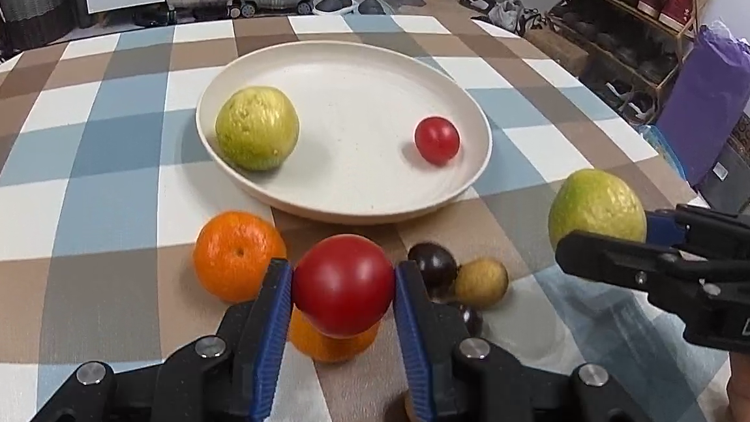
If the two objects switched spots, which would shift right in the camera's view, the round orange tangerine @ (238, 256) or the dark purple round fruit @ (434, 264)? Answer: the round orange tangerine
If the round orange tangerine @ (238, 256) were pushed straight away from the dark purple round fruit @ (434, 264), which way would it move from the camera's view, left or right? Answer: left
